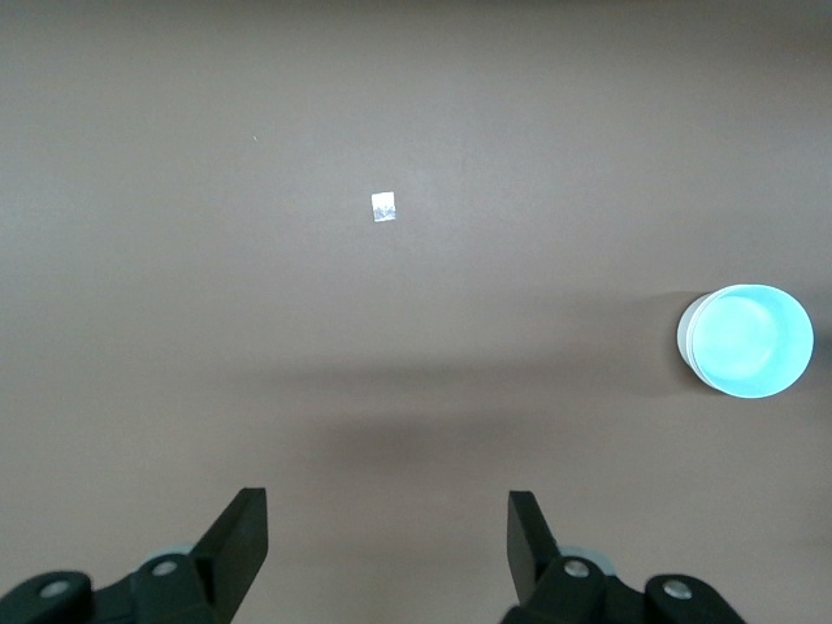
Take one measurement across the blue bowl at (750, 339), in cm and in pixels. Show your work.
Real size ≈ 12.4 cm
Opposite edges: (745, 285), (745, 398)
Size in the image = 398 − 285 = 113 px
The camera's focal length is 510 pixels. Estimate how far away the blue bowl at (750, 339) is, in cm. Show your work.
Depth = focal length × real size ÷ size in the image = 510 × 12.4 ÷ 113 = 56.0 cm
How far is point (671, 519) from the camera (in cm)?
60.1
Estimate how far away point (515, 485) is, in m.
0.60
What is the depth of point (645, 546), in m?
0.60
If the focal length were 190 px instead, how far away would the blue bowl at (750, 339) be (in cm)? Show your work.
Depth = focal length × real size ÷ size in the image = 190 × 12.4 ÷ 113 = 20.8 cm
